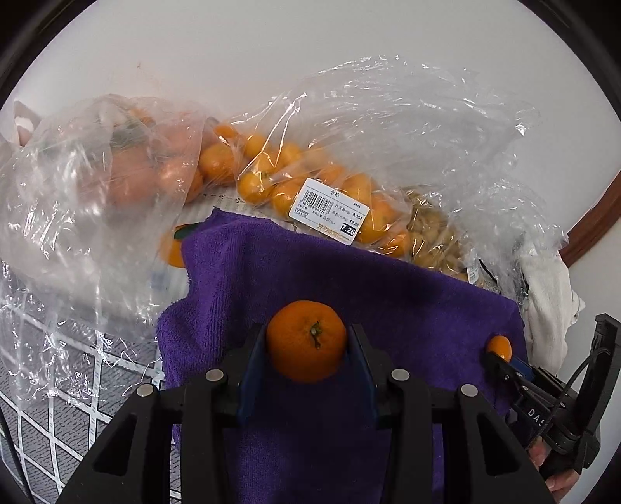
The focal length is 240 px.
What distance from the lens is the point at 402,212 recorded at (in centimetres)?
21.4

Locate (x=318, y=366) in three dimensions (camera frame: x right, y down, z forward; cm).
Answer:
(0.5, 4.6, 10.5)

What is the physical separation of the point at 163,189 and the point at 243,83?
5.44 inches

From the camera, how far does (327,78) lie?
0.152 m

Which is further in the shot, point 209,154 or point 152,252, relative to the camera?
point 209,154

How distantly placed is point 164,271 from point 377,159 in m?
0.204

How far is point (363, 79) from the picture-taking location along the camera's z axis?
0.152 meters

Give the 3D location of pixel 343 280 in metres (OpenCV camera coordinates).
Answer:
(0.024, 0.008, 0.158)

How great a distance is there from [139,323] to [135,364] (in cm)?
2.5

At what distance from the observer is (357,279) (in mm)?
161

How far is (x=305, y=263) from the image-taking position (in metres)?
0.148

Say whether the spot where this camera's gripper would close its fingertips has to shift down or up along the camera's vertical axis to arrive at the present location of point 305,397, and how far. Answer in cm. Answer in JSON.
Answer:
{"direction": "down", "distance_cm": 4.3}

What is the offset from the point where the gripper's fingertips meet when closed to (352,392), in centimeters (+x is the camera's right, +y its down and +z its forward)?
(3.0, 4.7, 0.9)

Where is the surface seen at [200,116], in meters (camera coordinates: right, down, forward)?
(-0.093, -0.134, 0.163)

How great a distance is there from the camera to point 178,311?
0.107 m

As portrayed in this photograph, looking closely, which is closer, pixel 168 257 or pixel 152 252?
pixel 152 252

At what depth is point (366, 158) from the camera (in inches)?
7.94

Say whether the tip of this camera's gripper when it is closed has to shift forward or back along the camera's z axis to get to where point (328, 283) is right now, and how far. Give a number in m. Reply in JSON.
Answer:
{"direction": "forward", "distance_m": 0.025}

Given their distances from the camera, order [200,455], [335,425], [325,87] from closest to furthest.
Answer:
[200,455] < [335,425] < [325,87]

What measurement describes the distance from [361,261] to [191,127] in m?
0.170

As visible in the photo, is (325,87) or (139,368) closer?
(139,368)

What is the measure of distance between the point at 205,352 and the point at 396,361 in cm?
13.4

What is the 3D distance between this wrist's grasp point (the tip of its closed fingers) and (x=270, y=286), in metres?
0.034

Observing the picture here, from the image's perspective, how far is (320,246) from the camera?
14.8 cm

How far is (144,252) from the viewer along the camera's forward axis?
0.381 ft

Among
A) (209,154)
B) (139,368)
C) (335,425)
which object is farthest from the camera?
(209,154)

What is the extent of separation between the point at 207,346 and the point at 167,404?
38 mm
